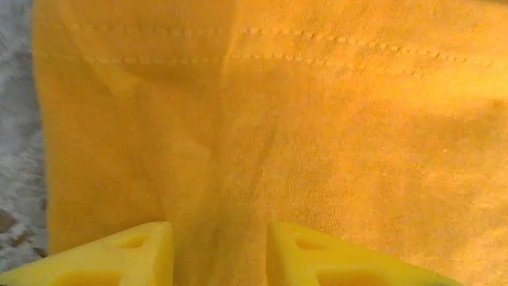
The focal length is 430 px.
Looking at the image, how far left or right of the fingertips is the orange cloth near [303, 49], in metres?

0.019 metres right

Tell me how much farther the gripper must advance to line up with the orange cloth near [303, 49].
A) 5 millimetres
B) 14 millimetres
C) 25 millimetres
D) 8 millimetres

C

